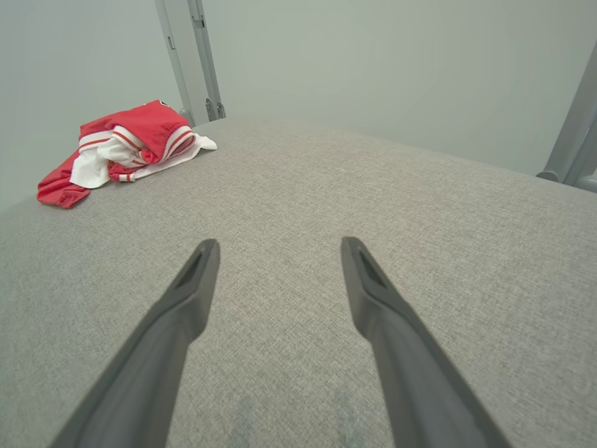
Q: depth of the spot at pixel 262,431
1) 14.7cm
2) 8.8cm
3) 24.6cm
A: 1) 14.7cm
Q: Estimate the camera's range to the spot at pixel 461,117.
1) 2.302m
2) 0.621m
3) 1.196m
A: 2) 0.621m
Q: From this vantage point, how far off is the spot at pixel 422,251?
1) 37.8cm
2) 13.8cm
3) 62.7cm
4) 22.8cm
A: 4) 22.8cm
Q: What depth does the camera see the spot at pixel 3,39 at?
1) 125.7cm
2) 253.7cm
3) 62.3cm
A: 3) 62.3cm
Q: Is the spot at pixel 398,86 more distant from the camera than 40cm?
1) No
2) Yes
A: 2) Yes
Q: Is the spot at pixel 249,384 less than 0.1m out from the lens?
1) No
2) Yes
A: 1) No
